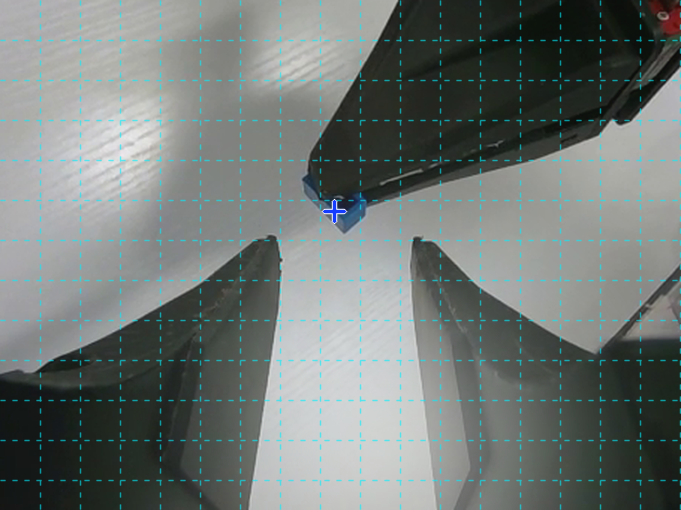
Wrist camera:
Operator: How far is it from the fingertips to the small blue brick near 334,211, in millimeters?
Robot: 11 mm
